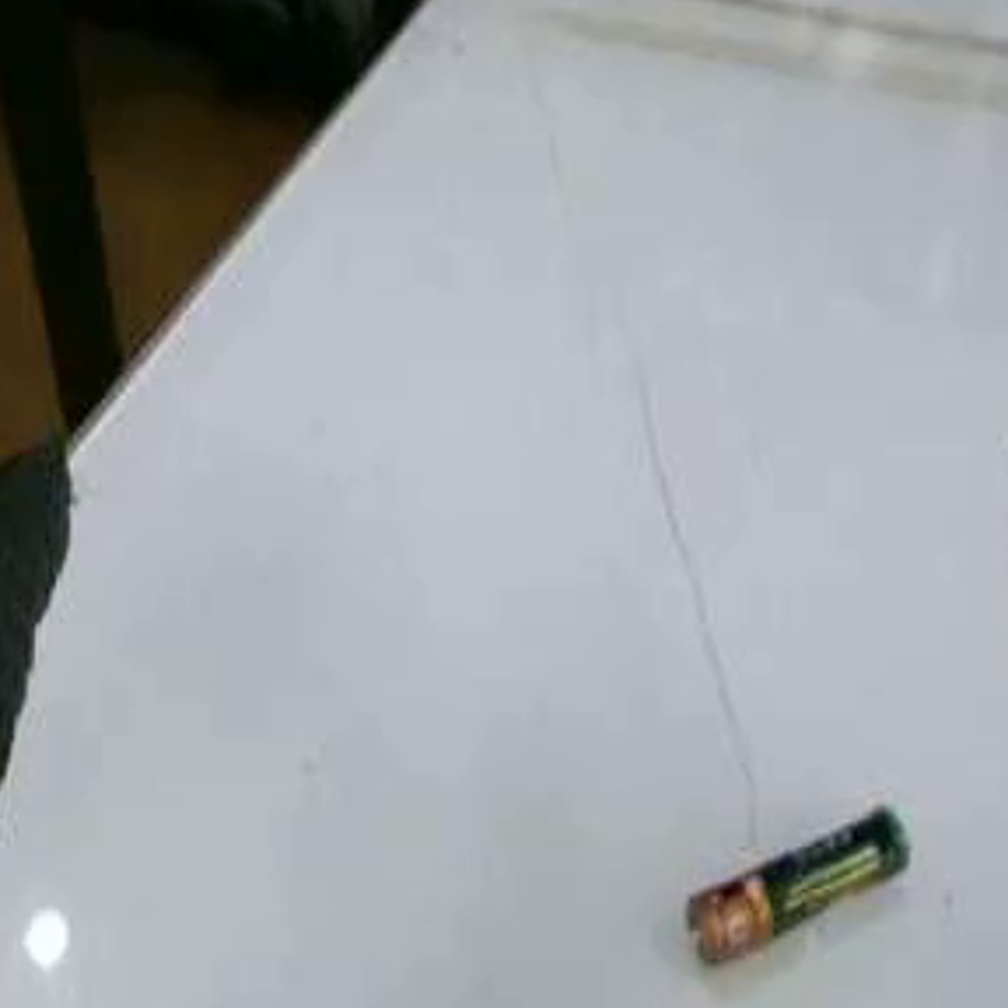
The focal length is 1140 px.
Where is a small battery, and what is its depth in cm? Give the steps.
Location: (736, 918)
Edges: (696, 937), (905, 838)
Size in the image = sqrt((905 - 696)^2 + (937 - 838)^2) = 231 px
True size: about 4.3 cm
Depth = focal length * true size / size in the image = 1140 * 4.3 / 231 = 21.2 cm
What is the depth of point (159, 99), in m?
1.923
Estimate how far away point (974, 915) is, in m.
0.209
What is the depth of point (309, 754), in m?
0.232
